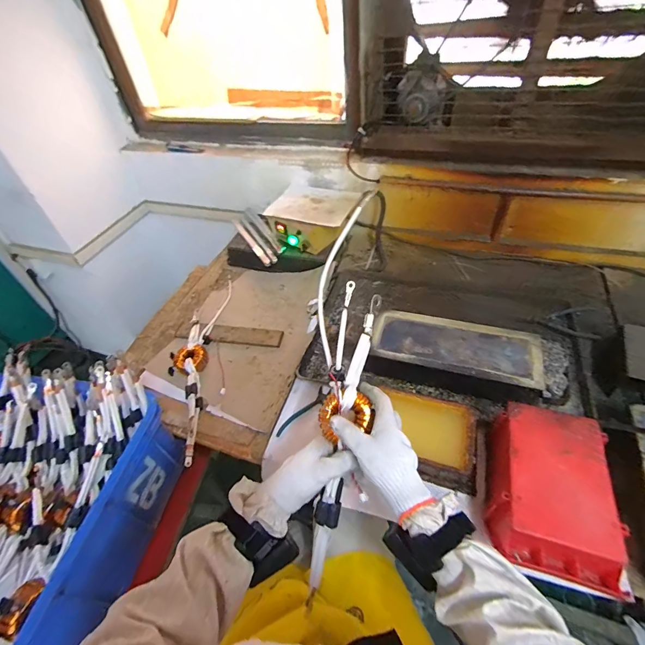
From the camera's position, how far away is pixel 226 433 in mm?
773

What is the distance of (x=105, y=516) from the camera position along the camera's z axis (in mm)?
553

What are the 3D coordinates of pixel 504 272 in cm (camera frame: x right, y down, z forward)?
(53.6, -14.8, 102.5)

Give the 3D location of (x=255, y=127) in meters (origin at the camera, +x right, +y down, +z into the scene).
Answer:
(-0.231, -0.675, 1.204)

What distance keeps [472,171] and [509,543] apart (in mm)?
916

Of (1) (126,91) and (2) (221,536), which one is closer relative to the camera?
(2) (221,536)

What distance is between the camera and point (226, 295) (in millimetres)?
1076

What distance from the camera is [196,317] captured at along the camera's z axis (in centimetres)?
101.2

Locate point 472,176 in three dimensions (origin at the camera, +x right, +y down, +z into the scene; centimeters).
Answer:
(43.5, -42.4, 101.0)

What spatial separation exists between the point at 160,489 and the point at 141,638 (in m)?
0.412

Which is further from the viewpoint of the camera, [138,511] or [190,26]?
[190,26]

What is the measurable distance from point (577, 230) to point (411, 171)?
500 millimetres

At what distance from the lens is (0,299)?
1.452m

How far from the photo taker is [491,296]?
964 millimetres

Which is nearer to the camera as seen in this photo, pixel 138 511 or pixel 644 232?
pixel 138 511

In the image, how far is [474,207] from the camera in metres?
1.063

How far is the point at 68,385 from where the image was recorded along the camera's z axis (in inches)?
26.93

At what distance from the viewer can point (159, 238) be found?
142.8 centimetres

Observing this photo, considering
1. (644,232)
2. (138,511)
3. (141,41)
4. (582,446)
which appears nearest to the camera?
(582,446)

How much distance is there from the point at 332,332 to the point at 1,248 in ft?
4.686

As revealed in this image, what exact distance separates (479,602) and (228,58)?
4.565 ft

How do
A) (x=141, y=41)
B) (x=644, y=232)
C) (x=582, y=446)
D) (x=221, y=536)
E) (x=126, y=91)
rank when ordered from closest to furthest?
1. (x=221, y=536)
2. (x=582, y=446)
3. (x=644, y=232)
4. (x=141, y=41)
5. (x=126, y=91)

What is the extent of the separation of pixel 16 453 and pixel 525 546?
913mm
